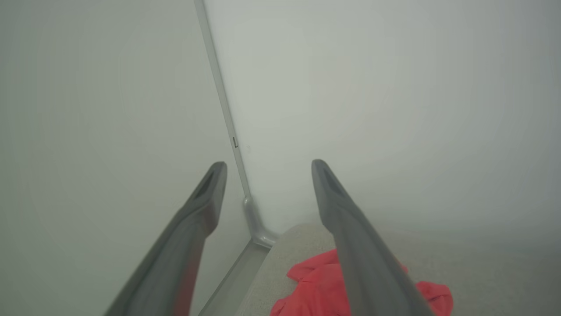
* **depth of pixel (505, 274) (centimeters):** 29.6
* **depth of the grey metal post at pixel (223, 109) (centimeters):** 62.8
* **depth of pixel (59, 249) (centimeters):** 31.5
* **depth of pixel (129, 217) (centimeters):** 41.4
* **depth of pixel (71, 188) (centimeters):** 32.6
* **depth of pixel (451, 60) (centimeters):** 38.1
